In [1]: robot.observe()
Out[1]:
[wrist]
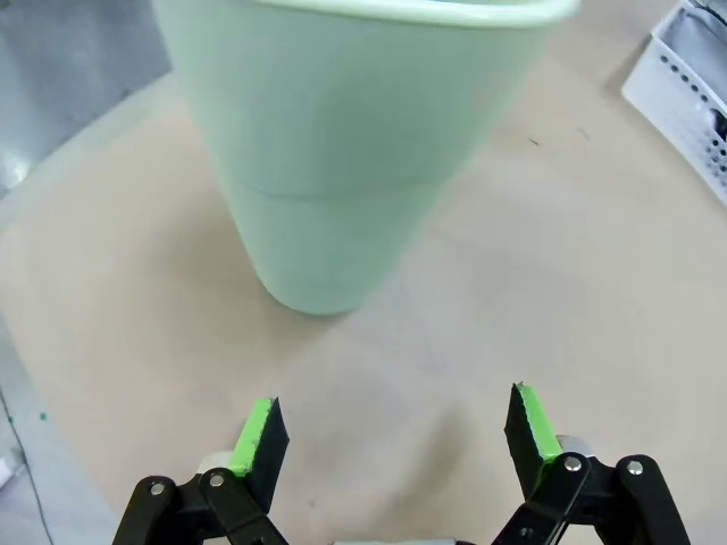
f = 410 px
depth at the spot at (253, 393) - 17.4 centimetres
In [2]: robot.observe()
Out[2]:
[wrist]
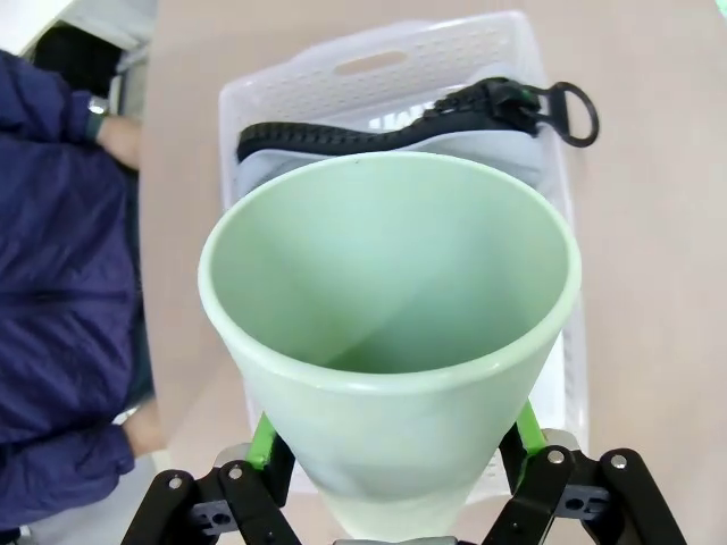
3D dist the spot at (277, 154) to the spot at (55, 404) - 35.5 centimetres
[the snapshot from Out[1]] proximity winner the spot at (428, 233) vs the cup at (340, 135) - The cup at (340, 135)
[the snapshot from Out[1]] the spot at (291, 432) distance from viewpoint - 17.1 centimetres
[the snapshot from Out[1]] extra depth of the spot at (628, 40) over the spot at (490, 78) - 29.5 centimetres
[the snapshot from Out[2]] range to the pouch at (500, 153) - 19.9 centimetres
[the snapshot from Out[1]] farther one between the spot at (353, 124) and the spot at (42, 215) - The spot at (42, 215)
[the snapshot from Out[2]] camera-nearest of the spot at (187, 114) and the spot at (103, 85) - The spot at (187, 114)
